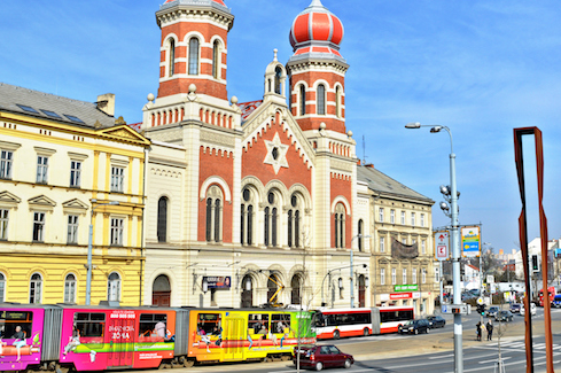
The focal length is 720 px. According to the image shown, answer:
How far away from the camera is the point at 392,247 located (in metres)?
78.1

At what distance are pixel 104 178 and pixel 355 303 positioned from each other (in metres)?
31.0

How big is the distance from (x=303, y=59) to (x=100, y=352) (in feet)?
143

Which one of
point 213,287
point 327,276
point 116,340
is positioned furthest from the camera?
point 327,276

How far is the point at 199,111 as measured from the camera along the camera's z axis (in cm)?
5473

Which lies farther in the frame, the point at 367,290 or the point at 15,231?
the point at 367,290

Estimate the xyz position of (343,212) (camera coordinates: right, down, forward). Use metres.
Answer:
(6.08, 2.53, 69.88)

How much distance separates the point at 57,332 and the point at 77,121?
20.3m

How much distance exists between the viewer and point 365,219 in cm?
7327

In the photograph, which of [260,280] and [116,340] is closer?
[116,340]

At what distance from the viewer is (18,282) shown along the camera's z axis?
42.4 meters

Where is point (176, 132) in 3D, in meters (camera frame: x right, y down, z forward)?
(-7.91, -4.09, 54.76)

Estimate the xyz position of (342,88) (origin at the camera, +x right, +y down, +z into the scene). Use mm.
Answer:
(6191, -9750, 71898)

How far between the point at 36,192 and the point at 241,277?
19.3m

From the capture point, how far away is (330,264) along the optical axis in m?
66.8

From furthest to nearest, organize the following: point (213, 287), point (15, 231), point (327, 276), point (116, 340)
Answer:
point (327, 276), point (213, 287), point (15, 231), point (116, 340)

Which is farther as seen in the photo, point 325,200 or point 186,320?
point 325,200

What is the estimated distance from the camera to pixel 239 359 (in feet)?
128

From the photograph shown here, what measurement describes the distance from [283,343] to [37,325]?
50.0 ft

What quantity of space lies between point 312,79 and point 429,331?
86.4ft

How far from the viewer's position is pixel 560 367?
3578cm

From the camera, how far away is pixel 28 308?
3039 centimetres

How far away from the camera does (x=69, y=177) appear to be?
4539 centimetres
